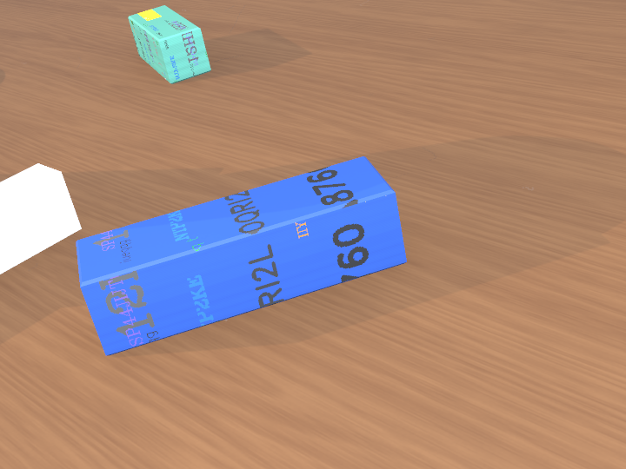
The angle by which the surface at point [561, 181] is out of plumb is 90°.
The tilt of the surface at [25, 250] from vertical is 0°.
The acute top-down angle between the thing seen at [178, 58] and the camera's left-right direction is 65°.
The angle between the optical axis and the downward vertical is 61°.
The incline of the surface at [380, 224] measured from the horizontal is 90°.
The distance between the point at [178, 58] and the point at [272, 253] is 0.21 m.
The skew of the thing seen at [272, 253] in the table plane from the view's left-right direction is 15°.
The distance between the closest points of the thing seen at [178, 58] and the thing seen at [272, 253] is 0.18 m.
